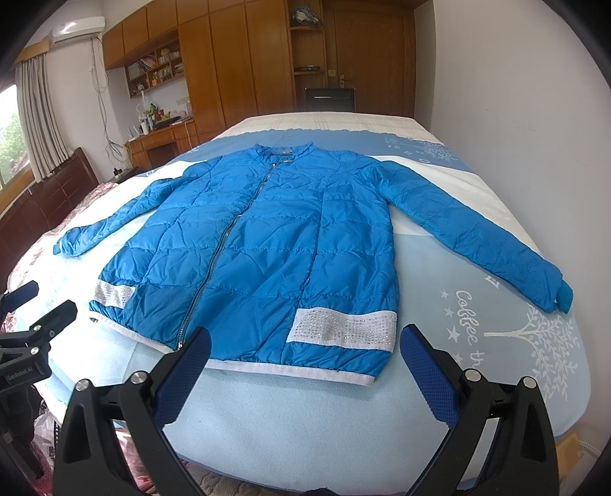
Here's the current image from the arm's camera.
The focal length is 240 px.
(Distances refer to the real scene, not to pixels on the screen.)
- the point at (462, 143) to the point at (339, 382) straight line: 1870 millimeters
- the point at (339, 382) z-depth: 194 millimeters
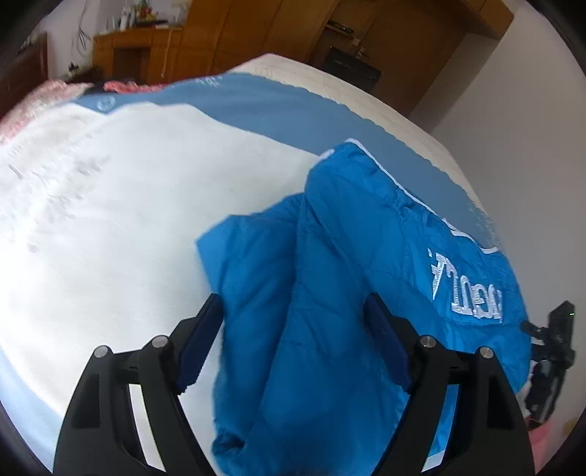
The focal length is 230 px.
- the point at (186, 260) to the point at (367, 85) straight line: 1814 millimeters
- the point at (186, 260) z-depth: 158 millimeters
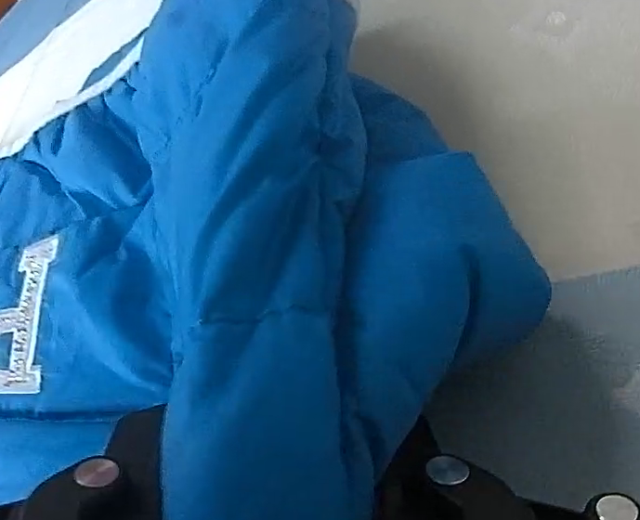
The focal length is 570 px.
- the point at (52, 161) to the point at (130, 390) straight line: 120 millimeters
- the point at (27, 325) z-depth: 157 millimeters
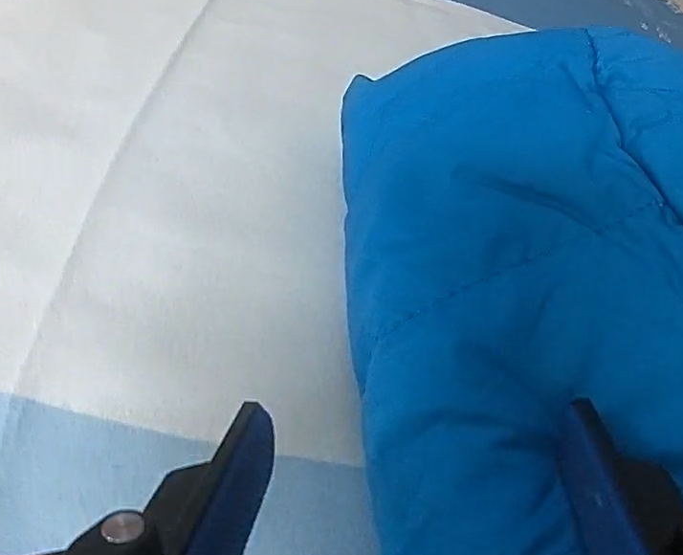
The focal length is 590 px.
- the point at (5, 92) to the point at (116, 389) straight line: 160 millimeters
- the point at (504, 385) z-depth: 141 millimeters
